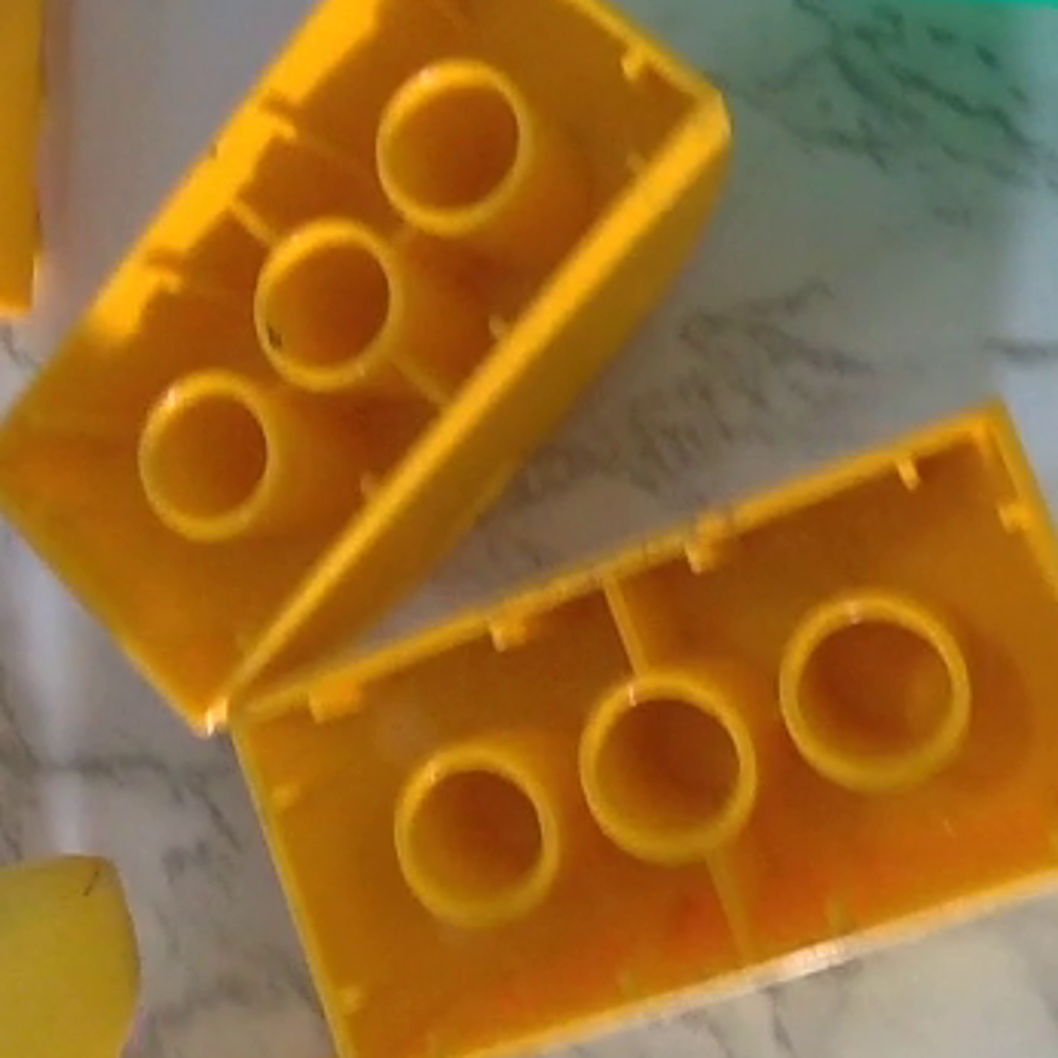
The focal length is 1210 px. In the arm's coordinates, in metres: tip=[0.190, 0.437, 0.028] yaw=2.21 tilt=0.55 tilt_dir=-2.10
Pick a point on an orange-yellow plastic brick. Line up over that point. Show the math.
Orange-yellow plastic brick: pixel (824, 723)
Where the gripper would land: (704, 930)
Offset right in the picture ≈ 0.010 m
Offset up in the picture ≈ 0.017 m
Picture right, in the arm's axes = (cos(yaw), sin(yaw)) = (cos(2.21), sin(2.21)) = (-0.597, 0.803)
Picture up, in the arm's axes = (-sin(yaw), cos(yaw)) = (-0.803, -0.597)
Move = offset right · picture right + offset up · picture up = 0.010 · (-0.597, 0.803) + 0.017 · (-0.803, -0.597) = (-0.020, -0.002) m
New position = tip + move = (0.190, 0.437) + (-0.020, -0.002) = (0.170, 0.435) m
Length of the move = √((-0.020)² + (-0.002)²) = 0.02010 m
Lined up already (within 0.02 m)? 0.02010 ≥ 0.02, so no
